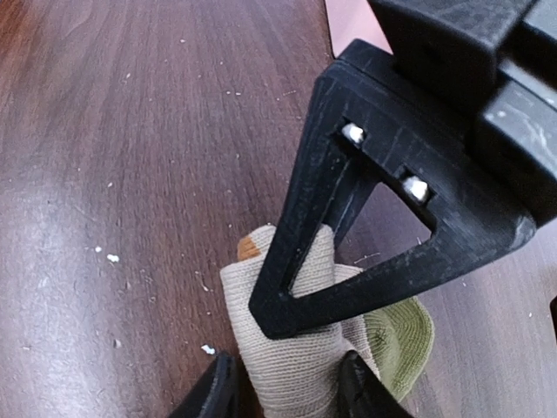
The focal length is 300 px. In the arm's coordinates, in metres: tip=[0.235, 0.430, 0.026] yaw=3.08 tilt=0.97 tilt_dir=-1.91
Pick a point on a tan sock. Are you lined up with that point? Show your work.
Tan sock: pixel (292, 372)
Where the gripper would land if it went straight down: (287, 365)
Offset right in the image ≈ -0.001 m
Offset up in the image ≈ -0.002 m
Image right, in the arm's axes = (cos(yaw), sin(yaw)) = (cos(3.08), sin(3.08)) = (-0.998, 0.062)
Image up, in the arm's axes = (-sin(yaw), cos(yaw)) = (-0.062, -0.998)
Move = offset right × image right + offset up × image up = -0.001 × (-0.998, 0.062) + (-0.002) × (-0.062, -0.998) = (0.001, 0.002) m
Target = tip + move = (0.235, 0.430) + (0.001, 0.002) = (0.236, 0.432) m
Length of the move = √(0.001² + 0.002²) = 0.002 m
Lined up (within 0.02 m)? 0.002 < 0.02, so yes
